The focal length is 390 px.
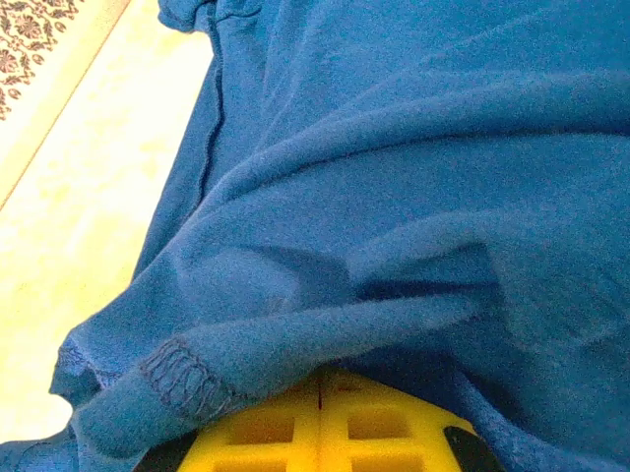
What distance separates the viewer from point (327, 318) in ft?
0.240

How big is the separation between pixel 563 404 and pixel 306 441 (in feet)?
0.182

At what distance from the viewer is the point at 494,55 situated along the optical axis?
4.43 inches

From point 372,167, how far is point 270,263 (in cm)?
3.5

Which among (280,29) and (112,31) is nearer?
(280,29)

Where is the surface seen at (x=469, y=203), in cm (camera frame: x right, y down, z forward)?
(3.4, -0.8, 8.6)

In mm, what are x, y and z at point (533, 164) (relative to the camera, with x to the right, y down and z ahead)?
(47, -16, 83)

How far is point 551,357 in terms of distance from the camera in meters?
0.079

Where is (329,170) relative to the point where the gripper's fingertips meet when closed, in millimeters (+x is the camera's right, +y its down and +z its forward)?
(3, -53, 7)

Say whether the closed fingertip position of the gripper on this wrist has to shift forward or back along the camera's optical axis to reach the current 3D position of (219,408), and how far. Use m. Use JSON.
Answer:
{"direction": "back", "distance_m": 0.025}

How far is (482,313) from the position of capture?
0.264ft

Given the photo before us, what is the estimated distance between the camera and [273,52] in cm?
20.1

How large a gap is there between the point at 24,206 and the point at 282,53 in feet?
1.209

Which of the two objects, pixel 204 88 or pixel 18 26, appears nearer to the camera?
pixel 204 88

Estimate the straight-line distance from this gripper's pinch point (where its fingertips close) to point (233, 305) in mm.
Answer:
28

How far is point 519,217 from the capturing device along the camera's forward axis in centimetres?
7.7

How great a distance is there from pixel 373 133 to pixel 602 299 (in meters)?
0.060

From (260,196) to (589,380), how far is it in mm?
85

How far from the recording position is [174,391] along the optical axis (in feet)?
0.219

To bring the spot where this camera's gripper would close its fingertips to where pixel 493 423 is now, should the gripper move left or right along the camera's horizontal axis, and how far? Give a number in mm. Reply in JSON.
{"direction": "right", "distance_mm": 35}

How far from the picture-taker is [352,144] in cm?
9.8

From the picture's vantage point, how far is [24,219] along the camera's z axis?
388 mm

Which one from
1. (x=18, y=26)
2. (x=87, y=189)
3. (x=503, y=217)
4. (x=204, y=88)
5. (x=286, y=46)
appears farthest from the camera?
(x=18, y=26)

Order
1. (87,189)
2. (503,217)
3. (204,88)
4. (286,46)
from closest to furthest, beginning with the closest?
1. (503,217)
2. (286,46)
3. (204,88)
4. (87,189)

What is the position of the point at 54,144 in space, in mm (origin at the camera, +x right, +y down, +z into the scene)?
(-303, -112, 446)

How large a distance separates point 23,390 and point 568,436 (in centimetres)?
28.2

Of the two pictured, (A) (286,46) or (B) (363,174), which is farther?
(A) (286,46)
